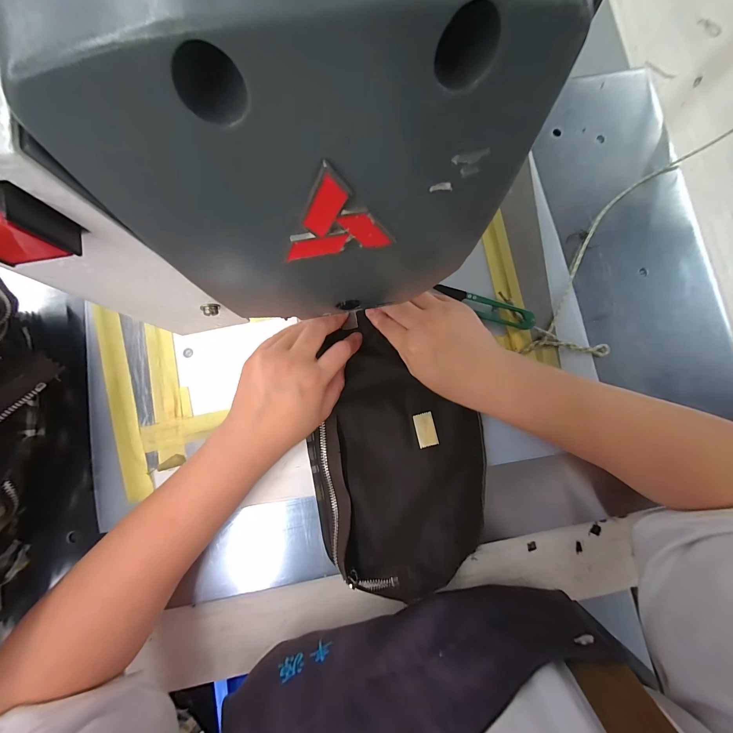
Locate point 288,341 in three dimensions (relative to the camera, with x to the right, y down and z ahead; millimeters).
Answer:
(-64, -21, 253)

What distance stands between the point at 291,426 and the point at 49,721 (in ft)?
0.723

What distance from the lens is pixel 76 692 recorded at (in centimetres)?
20.0

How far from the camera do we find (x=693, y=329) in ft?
1.012

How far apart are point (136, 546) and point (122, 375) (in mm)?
155

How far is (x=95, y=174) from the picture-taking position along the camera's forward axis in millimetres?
67

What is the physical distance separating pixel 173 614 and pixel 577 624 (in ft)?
1.069

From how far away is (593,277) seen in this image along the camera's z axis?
0.315 meters

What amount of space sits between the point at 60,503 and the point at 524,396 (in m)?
0.448

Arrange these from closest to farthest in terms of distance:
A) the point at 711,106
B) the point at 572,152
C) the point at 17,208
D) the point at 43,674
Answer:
the point at 17,208 < the point at 43,674 < the point at 572,152 < the point at 711,106

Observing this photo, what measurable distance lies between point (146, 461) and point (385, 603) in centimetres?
25.6

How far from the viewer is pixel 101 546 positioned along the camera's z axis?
228 mm

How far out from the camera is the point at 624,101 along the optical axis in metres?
0.342

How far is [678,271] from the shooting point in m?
0.318

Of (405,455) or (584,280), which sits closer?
(405,455)

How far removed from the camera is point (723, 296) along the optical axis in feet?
1.080

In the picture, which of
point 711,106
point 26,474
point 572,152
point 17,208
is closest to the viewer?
point 17,208

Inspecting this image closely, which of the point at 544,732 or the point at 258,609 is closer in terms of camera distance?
the point at 544,732

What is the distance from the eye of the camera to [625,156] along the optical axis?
1.096ft

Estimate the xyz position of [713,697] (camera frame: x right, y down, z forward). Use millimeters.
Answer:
(191, 183, 170)

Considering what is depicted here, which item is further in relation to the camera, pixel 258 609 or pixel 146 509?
pixel 258 609

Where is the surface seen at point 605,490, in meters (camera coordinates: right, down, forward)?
(0.247, 0.128, 0.319)

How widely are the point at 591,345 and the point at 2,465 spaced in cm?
52.1
